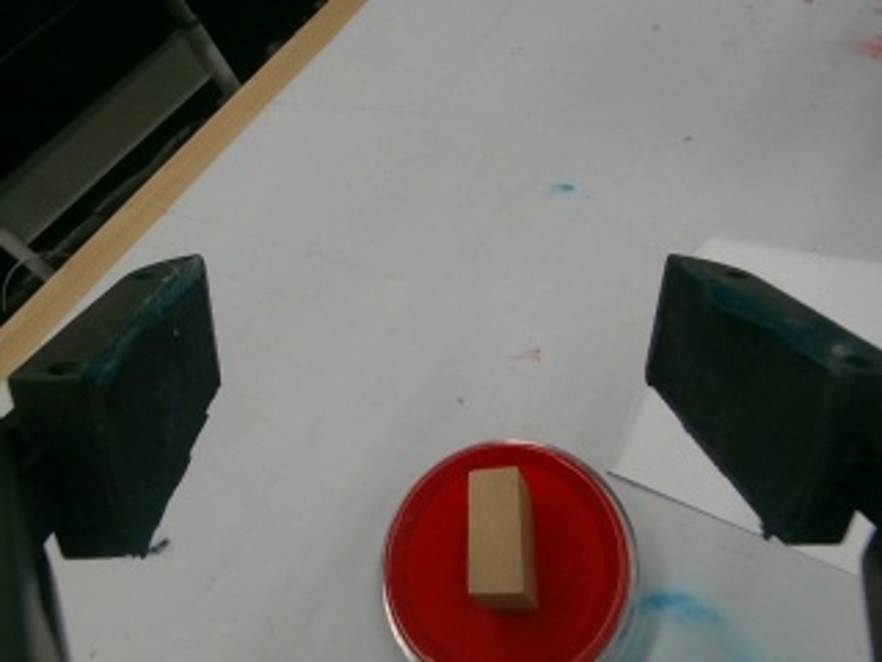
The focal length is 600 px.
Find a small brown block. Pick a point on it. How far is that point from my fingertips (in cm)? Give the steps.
Where the fingertips would meet: pixel (429, 305), depth ≈ 10.8 cm
Small brown block: pixel (503, 544), depth ≈ 16.2 cm
Forward = object depth - fingertip depth = 16.2 - 10.8 = 5.4 cm
Right of the fingertips ≈ 2.2 cm
Down from the fingertips ≈ 6.2 cm
Total distance = sqrt(forward^2 + right^2 + down^2) = sqrt(5.4^2 + 2.2^2 + 6.2^2) = 8.5 cm
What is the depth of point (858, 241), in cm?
21.5
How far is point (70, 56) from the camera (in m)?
1.44
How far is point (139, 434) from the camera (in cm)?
7.8
